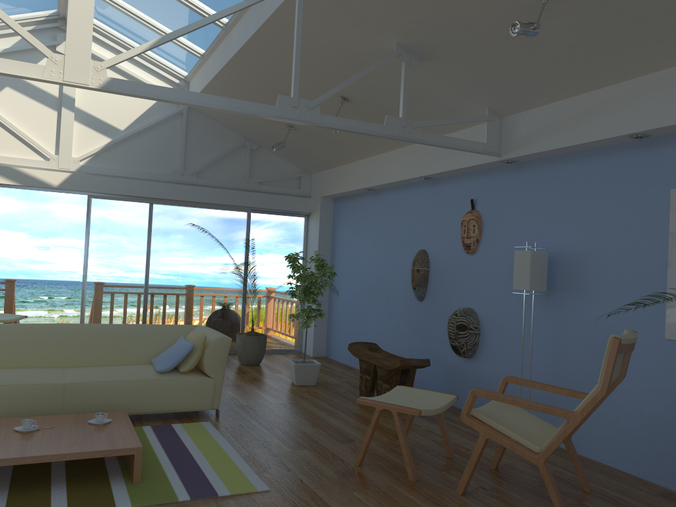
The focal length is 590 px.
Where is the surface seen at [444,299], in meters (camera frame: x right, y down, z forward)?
(1.04, 0.45, 5.73)

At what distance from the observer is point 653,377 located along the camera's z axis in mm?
3719

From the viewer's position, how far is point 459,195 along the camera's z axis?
5.61m

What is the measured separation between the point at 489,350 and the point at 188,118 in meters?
4.91

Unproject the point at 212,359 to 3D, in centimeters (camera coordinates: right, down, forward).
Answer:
(-99, 84, 465)

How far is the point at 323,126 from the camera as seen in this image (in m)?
4.10

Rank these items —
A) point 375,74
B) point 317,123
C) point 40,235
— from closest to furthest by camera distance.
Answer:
point 317,123
point 375,74
point 40,235

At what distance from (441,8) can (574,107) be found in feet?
3.93

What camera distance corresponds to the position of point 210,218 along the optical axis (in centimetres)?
777

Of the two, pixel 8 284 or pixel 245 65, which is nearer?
pixel 245 65

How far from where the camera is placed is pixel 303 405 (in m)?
5.25

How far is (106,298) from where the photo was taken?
7.21 metres

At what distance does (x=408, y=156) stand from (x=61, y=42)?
14.3 feet

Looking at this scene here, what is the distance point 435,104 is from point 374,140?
136 cm

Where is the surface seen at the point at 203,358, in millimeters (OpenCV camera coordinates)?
(-1069, 833, 4659)

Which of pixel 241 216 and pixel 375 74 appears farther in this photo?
pixel 241 216

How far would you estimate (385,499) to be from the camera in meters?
3.20

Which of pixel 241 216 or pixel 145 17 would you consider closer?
pixel 145 17

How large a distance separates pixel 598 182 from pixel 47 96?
6.13 m

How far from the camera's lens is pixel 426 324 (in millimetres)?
5991

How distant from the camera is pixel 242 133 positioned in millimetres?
7829

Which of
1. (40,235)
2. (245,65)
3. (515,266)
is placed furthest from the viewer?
(40,235)

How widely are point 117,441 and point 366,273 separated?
4300 millimetres
